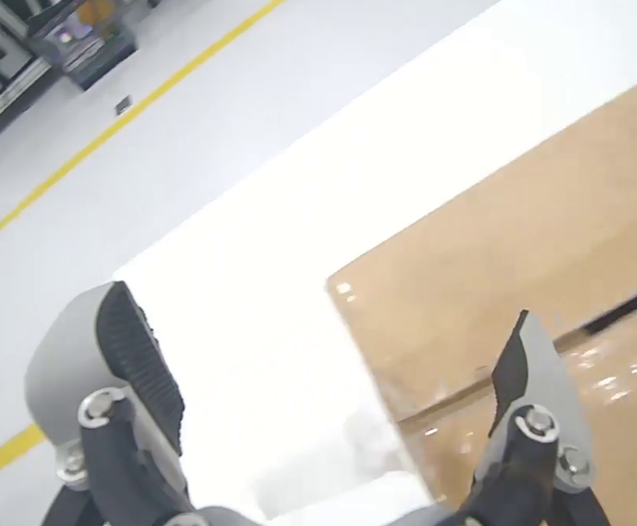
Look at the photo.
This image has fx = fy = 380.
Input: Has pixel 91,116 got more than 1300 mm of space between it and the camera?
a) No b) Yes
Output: b
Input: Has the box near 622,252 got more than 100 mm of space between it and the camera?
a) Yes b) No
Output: a
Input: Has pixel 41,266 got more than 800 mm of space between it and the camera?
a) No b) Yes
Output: b
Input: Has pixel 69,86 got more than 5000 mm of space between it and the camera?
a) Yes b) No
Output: b
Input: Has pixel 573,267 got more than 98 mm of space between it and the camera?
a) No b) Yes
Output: b
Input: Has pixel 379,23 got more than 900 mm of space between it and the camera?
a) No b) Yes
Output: b
